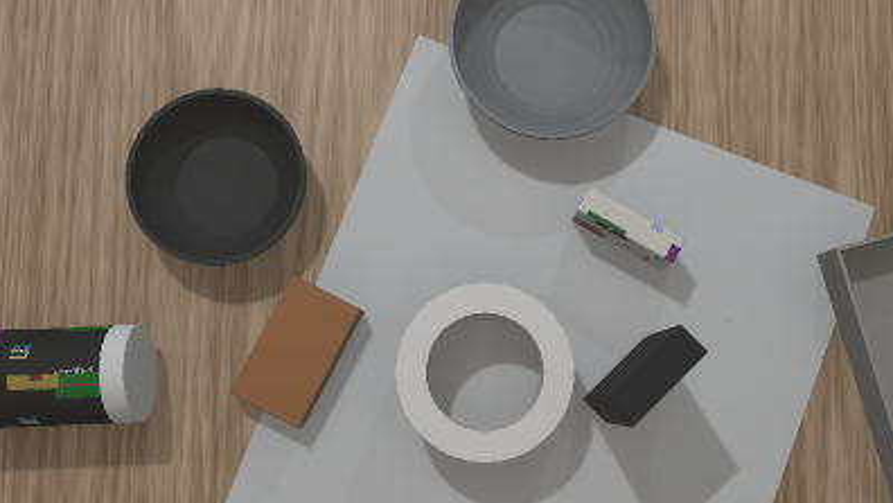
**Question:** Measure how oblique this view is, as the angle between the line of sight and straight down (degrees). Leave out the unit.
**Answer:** 9

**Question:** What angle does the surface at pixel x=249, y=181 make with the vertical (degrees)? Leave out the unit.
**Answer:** 90

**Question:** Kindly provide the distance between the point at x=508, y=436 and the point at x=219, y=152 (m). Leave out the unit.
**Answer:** 0.285

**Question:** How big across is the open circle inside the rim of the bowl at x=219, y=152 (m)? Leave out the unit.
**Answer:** 0.114

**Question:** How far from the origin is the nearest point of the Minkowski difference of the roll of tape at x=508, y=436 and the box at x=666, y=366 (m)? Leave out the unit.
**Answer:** 0.013

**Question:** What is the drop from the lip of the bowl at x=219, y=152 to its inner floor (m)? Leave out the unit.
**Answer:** 0.031

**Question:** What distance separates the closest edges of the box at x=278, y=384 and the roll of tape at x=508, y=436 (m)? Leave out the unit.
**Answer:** 0.036

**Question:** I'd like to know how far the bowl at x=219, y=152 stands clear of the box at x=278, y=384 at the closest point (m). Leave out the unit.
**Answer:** 0.024

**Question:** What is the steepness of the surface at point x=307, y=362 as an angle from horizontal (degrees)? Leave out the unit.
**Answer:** 0

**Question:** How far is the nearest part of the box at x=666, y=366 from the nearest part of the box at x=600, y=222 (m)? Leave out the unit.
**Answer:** 0.047

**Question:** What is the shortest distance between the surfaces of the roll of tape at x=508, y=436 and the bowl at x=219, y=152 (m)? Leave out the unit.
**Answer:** 0.105

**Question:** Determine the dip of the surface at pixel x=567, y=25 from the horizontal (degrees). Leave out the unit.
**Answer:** 0

